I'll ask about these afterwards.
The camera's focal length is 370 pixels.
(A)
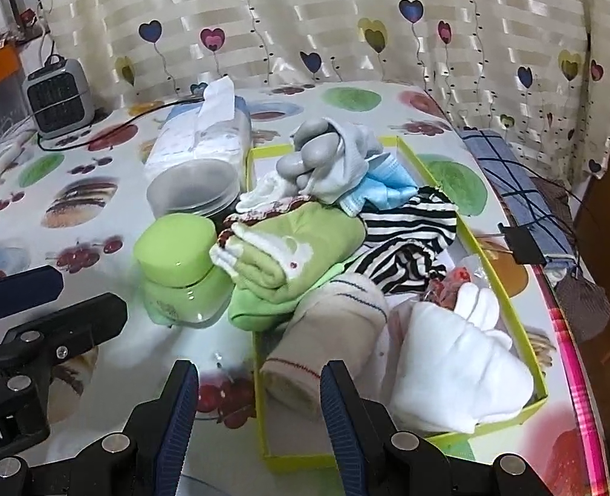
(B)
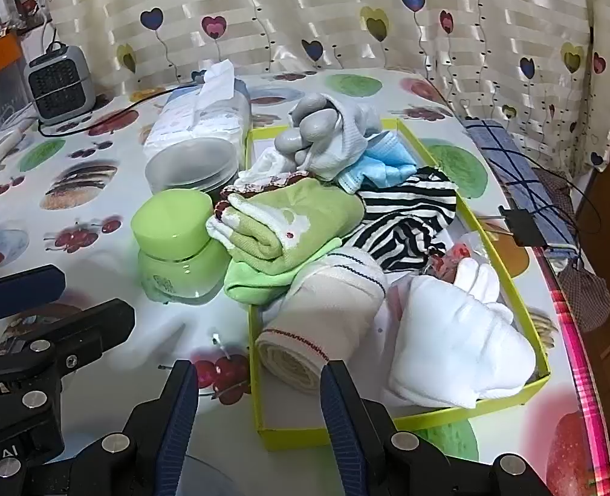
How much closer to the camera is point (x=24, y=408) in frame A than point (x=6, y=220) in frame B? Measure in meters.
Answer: 0.260
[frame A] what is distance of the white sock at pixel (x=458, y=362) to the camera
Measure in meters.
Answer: 0.151
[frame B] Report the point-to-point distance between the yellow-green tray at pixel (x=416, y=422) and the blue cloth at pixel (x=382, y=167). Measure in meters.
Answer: 0.162
